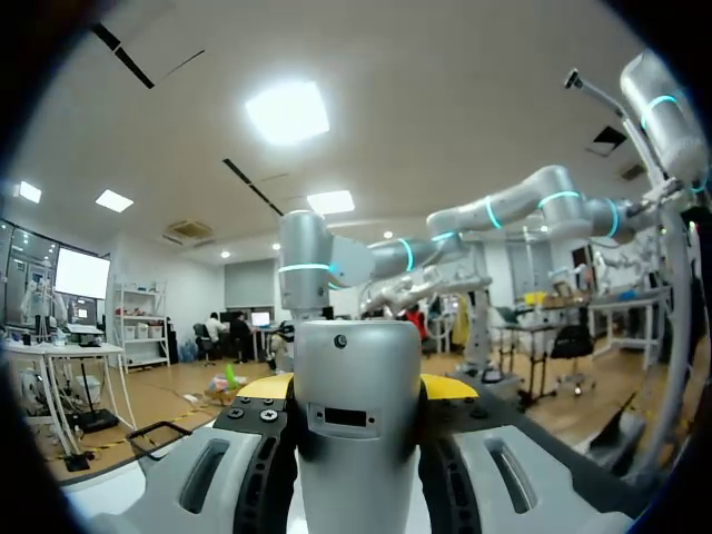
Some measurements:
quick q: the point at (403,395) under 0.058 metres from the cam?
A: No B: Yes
A
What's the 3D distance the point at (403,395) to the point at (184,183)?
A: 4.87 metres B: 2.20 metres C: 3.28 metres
C
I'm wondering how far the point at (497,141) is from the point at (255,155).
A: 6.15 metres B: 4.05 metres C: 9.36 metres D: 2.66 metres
D
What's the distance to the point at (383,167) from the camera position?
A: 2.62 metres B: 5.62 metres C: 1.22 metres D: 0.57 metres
A
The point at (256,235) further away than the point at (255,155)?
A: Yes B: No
A
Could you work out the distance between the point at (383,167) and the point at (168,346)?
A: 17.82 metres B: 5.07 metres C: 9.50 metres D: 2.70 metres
B
